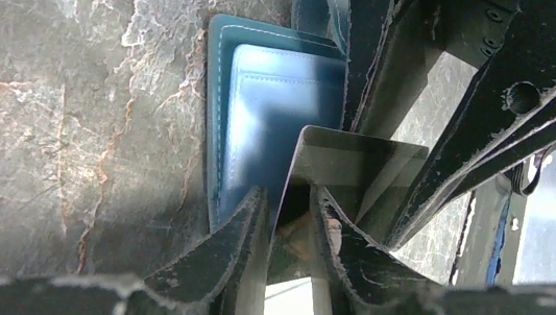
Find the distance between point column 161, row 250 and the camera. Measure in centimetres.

13.2

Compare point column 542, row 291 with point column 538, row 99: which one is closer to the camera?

point column 542, row 291

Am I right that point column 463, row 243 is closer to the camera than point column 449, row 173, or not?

no

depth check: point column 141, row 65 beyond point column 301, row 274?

no

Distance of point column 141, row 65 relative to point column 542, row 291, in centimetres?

11.5

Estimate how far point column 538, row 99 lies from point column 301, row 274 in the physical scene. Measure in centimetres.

9.1

